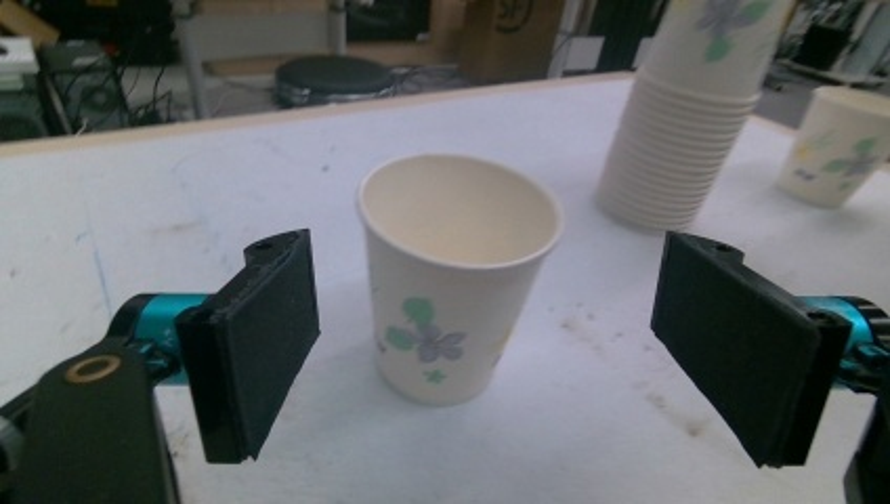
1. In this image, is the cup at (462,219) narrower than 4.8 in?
Yes.
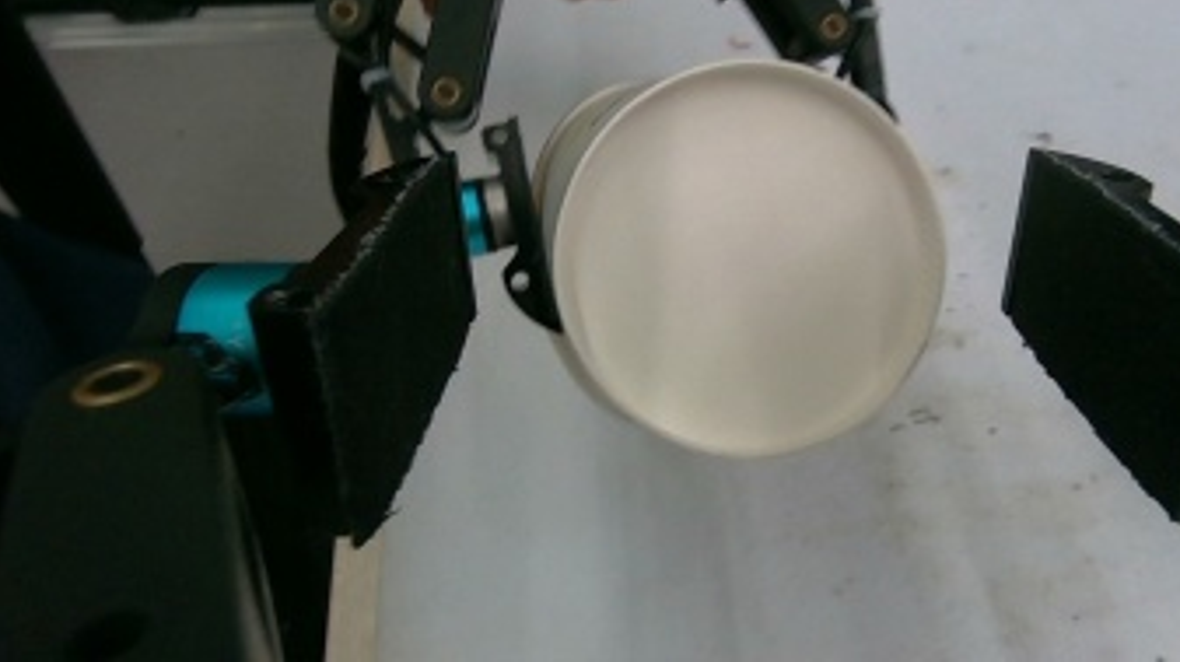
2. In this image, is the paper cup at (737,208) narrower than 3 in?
Yes.
